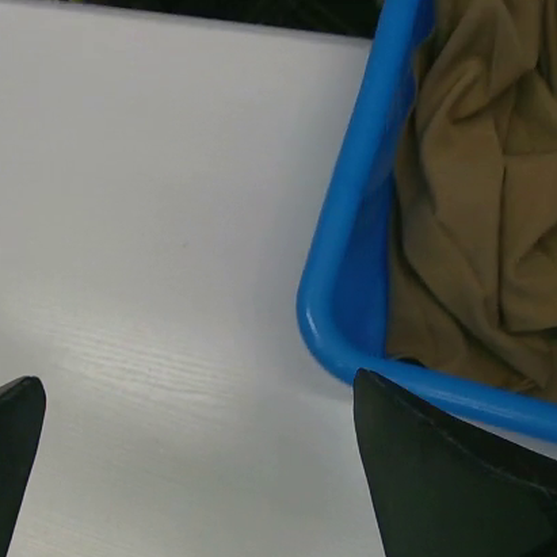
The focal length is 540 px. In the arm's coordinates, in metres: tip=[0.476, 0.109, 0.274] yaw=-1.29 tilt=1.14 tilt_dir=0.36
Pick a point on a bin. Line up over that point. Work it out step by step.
Bin: pixel (348, 191)
Going straight down, the gripper lands at: (270, 431)
Offset right in the picture ~ 0.056 m
Offset up in the picture ~ 0.118 m
Picture right, in the arm's axes = (cos(yaw), sin(yaw)) = (cos(-1.29), sin(-1.29)) = (0.277, -0.961)
Picture up, in the arm's axes = (-sin(yaw), cos(yaw)) = (0.961, 0.277)
Move = offset right * picture right + offset up * picture up = 0.056 * (0.277, -0.961) + 0.118 * (0.961, 0.277) = (0.129, -0.021) m
Target = tip + move = (0.476, 0.109) + (0.129, -0.021) = (0.605, 0.088) m
Distance to move = sqrt(0.129**2 + (-0.021)**2) = 0.131 m
Already lined up (within 0.02 m)? 0.131 >= 0.02, so no
